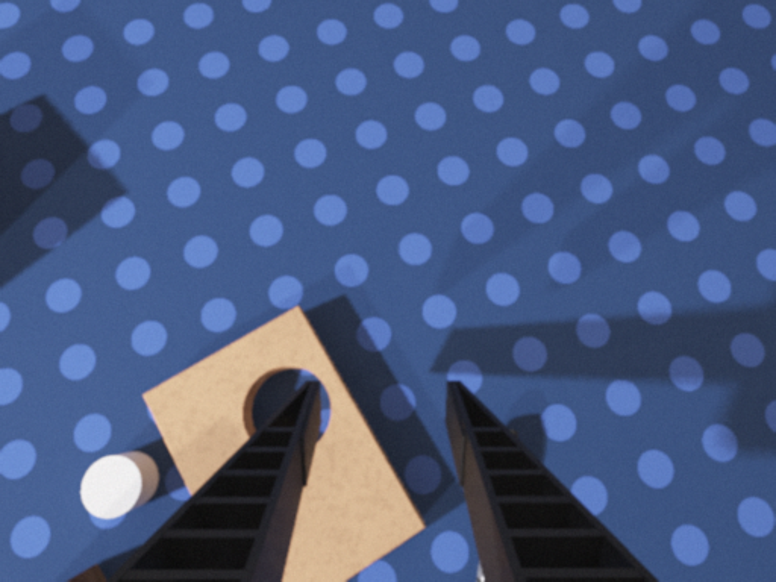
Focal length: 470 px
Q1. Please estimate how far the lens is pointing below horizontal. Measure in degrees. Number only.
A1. 77

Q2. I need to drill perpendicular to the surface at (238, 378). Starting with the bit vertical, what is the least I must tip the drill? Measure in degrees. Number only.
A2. 0

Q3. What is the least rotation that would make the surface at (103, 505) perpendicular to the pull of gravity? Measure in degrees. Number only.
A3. 0

